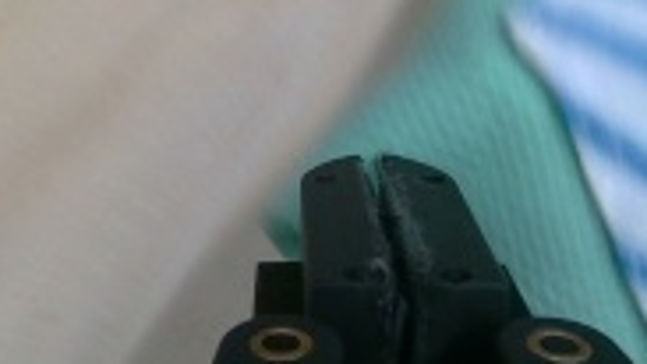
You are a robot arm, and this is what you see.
From the lens, the spot at pixel <171, 136> is about 14.7 cm away.
The z-distance from the camera to the spot at pixel <316, 266> is 8.2 cm.
The z-distance from the camera to the spot at pixel <479, 86> is 13.7 cm.
Relative to the camera, the spot at pixel <295, 206> sits at a depth of 13.2 cm.
The depth of the spot at pixel <450, 252> is 8.4 cm.
The distance from the camera to the spot at pixel <316, 72> comes out to 15.2 cm.
